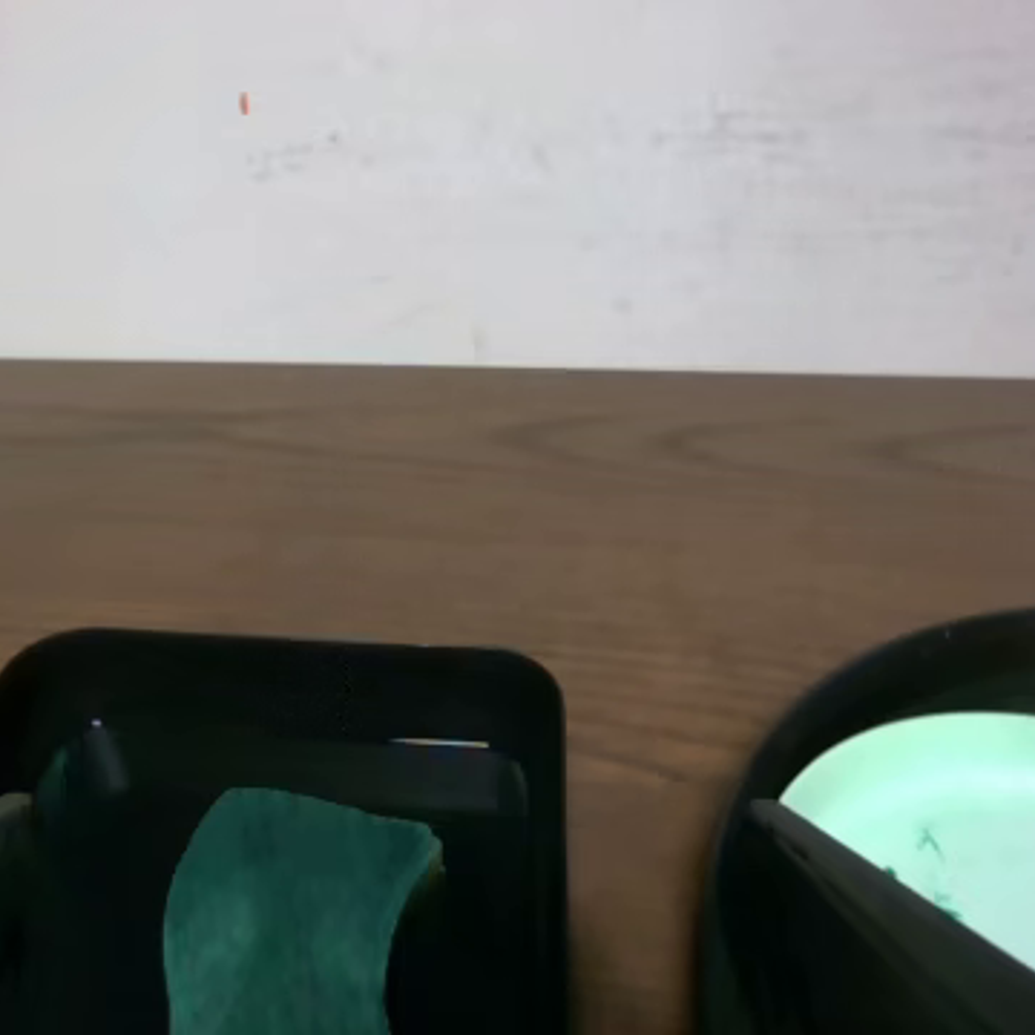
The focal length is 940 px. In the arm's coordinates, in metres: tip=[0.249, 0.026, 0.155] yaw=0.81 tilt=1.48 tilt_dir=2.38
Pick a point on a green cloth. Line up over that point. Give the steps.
Green cloth: pixel (286, 918)
Going straight down, the gripper lands: below the picture
Gap right in the picture ≈ -0.030 m
Gap up in the picture ≈ 0.090 m
Picture right, in the arm's axes = (cos(yaw), sin(yaw)) = (cos(0.81), sin(0.81)) = (0.689, 0.724)
Picture up, in the arm's axes = (-sin(yaw), cos(yaw)) = (-0.724, 0.689)
Move = gap right * picture right + gap up * picture up = -0.030 * (0.689, 0.724) + 0.090 * (-0.724, 0.689) = (-0.086, 0.040) m
Target = tip + move = (0.249, 0.026) + (-0.086, 0.040) = (0.163, 0.066) m
Distance to move = sqrt((-0.086)^2 + 0.040^2) = 0.095 m
Already lined up (within 0.02 m)? 0.095 >= 0.02, so no
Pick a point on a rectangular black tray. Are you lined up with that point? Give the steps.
Rectangular black tray: pixel (300, 685)
Going straight down, the gripper lands: below the picture
Gap right in the picture ≈ -0.035 m
Gap up in the picture ≈ 0.186 m
Picture right, in the arm's axes = (cos(yaw), sin(yaw)) = (cos(0.81), sin(0.81)) = (0.689, 0.724)
Picture up, in the arm's axes = (-sin(yaw), cos(yaw)) = (-0.724, 0.689)
Move = gap right * picture right + gap up * picture up = -0.035 * (0.689, 0.724) + 0.186 * (-0.724, 0.689) = (-0.159, 0.103) m
Target = tip + move = (0.249, 0.026) + (-0.159, 0.103) = (0.090, 0.129) m
Distance to move = sqrt((-0.159)^2 + 0.103^2) = 0.189 m
Lined up (within 0.02 m)? 0.189 >= 0.02, so no
